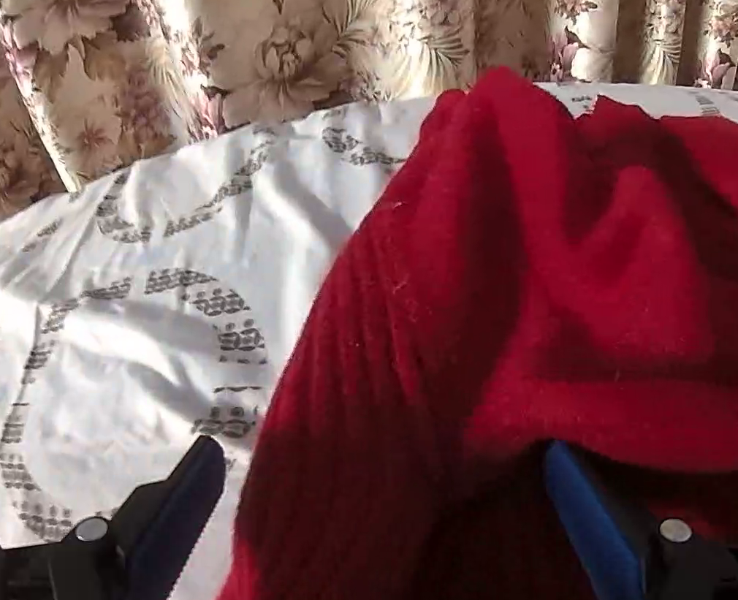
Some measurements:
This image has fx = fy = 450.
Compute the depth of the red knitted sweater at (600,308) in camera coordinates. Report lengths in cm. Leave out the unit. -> 11.1
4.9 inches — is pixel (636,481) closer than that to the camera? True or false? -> true
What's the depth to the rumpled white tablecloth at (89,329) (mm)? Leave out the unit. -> 216
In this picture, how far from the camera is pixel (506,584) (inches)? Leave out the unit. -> 3.8
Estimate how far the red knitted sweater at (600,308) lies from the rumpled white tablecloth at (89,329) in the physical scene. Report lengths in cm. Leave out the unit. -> 24.4
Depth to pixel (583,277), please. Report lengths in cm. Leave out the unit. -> 11.9
